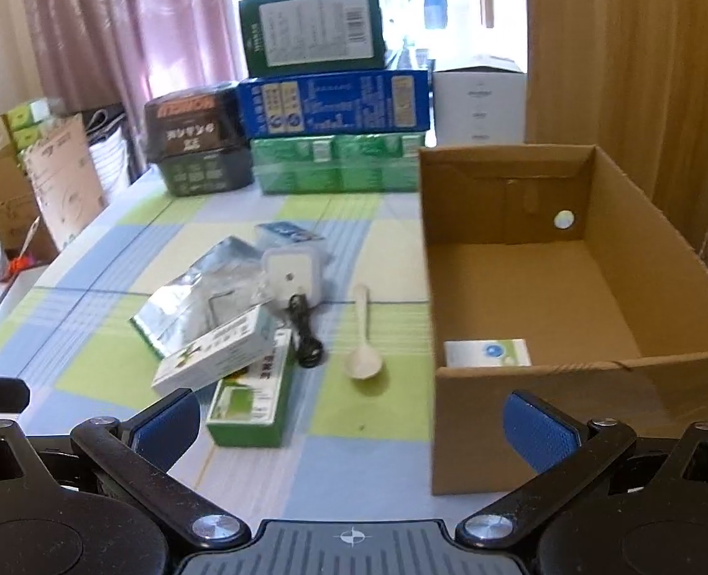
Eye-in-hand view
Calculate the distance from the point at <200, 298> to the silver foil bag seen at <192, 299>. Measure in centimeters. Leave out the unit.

0.9

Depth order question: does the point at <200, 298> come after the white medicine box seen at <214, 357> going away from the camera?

Yes

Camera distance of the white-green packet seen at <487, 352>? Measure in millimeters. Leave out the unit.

367

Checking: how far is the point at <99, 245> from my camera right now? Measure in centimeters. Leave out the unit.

64.5

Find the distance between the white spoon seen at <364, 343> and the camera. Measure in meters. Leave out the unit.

0.430

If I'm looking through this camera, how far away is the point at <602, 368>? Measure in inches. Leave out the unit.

8.4

